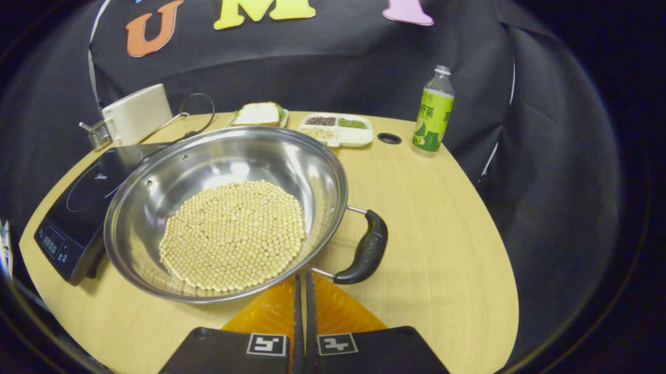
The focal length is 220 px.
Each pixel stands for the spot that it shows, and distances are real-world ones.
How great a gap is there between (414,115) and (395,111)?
0.07 meters

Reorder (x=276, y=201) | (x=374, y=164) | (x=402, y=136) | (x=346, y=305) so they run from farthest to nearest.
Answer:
(x=402, y=136)
(x=374, y=164)
(x=276, y=201)
(x=346, y=305)

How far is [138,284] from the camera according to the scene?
0.09 metres

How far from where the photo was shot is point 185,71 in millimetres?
532

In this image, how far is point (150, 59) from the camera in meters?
0.44

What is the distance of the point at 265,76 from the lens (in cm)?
59.9

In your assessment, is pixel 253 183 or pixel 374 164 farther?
pixel 374 164

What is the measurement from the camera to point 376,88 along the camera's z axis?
622 millimetres

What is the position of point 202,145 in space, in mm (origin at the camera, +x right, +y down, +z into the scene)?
(-182, -69, 258)

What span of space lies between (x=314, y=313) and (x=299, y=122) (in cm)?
49.3

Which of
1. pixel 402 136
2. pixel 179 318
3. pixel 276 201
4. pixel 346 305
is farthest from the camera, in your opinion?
pixel 402 136

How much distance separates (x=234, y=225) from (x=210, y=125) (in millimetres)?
436

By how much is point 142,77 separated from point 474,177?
1448mm

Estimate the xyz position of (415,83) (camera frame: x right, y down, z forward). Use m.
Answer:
(0.286, -0.384, 0.594)

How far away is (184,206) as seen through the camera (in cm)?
22.6

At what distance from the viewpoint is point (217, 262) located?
0.18m

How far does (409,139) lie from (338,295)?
43.2cm

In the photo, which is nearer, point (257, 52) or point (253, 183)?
point (253, 183)

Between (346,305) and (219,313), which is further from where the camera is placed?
(219,313)

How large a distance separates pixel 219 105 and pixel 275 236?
0.69 meters

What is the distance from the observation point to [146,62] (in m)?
0.44

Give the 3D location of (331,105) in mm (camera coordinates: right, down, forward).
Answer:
(1, -308, 673)

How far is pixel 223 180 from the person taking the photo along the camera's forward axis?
10.55 inches
